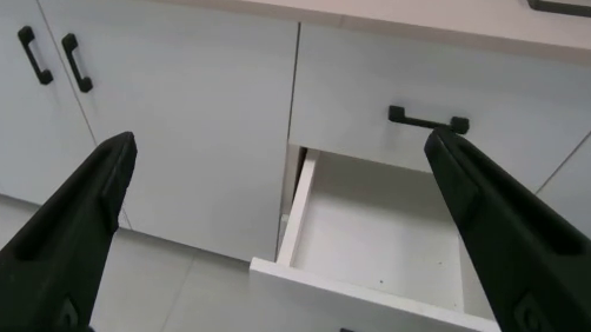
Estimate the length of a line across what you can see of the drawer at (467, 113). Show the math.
Actual size ≈ 37.1 cm
Opposite edges: (296, 86), (588, 132)
Size in pixels = √((588 - 296)² + (132 - 86)²) = 296 px
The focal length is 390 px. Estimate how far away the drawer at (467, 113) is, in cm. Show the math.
Depth = focal length × actual size / size in pixels = 390 × 37.1 / 296 = 48.9 cm
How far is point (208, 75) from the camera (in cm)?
56.7
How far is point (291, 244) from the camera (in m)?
0.552
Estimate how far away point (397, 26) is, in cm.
43.1
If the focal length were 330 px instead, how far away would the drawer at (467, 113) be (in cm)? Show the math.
Depth = focal length × actual size / size in pixels = 330 × 37.1 / 296 = 41.4 cm
